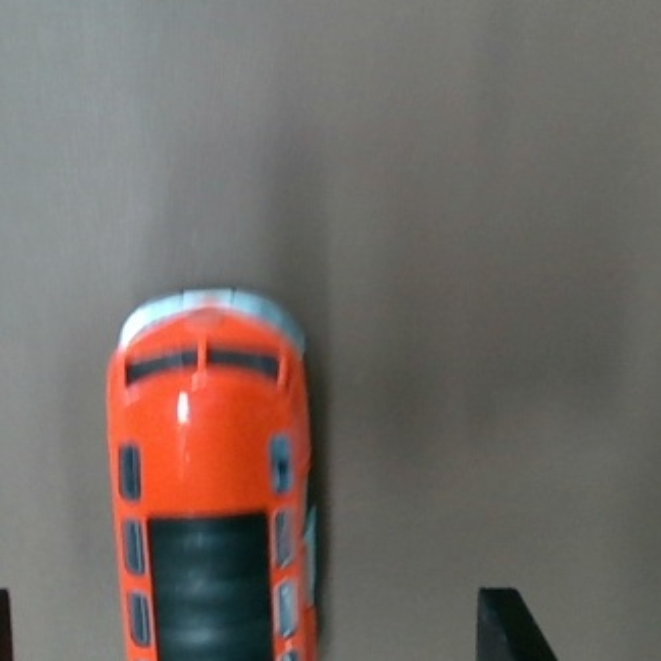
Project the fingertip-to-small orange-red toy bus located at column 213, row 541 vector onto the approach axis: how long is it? That'd be 2.9 centimeters.
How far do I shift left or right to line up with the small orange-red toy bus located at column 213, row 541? About 1.0 centimeters left, I think.
